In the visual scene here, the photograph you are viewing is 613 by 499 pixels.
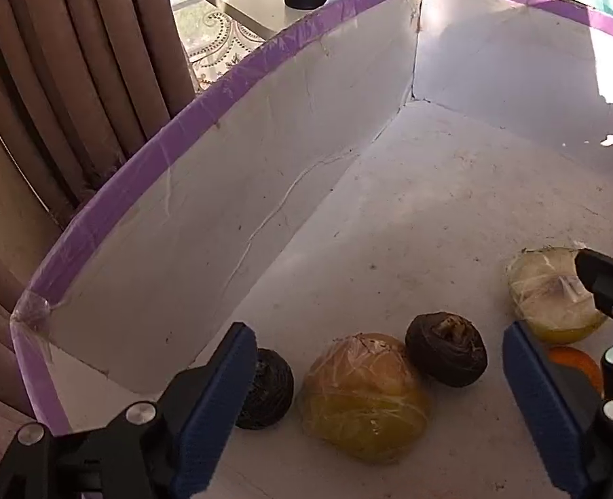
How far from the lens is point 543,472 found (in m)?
0.161

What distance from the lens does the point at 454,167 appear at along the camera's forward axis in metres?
0.274

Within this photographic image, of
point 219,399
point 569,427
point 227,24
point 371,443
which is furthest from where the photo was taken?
point 227,24

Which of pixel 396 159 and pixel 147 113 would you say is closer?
pixel 396 159

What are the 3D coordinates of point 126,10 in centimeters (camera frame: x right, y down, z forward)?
(-30.9, -37.0, 55.2)

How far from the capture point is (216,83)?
165 mm

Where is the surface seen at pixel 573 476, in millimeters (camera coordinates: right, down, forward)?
(47, 44, 58)

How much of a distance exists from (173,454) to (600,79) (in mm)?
303

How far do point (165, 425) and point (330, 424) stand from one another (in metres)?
0.110

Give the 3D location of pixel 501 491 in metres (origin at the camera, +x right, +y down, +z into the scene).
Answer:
(0.087, 0.119, 0.162)

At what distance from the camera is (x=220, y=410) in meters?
0.091

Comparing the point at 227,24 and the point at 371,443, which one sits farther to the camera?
the point at 227,24

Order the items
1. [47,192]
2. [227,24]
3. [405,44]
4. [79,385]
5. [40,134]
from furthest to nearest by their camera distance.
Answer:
1. [227,24]
2. [47,192]
3. [40,134]
4. [405,44]
5. [79,385]

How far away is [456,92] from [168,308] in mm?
255

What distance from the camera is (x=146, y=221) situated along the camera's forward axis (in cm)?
15.8

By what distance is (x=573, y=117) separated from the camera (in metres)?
0.244

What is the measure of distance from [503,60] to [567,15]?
6.0 centimetres

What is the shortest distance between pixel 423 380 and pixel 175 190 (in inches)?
5.47

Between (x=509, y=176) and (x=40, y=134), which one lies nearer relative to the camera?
(x=509, y=176)

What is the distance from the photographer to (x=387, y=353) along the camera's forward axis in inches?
7.21

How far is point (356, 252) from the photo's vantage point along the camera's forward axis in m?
0.248

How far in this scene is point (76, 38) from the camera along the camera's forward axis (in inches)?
21.07

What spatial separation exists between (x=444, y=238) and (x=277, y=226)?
0.101 m
